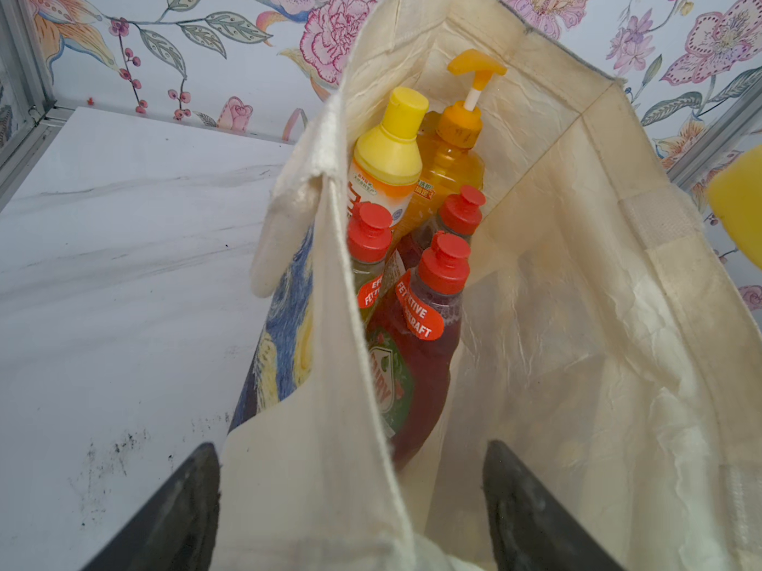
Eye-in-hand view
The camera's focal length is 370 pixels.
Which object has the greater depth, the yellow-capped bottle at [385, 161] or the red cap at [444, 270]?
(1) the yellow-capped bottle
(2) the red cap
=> 1
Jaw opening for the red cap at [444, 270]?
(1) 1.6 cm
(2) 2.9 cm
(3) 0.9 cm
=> 2
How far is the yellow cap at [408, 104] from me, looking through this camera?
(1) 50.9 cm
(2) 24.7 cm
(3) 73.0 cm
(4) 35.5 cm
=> 2
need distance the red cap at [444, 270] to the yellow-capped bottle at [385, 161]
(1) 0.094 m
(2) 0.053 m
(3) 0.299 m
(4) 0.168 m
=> 1
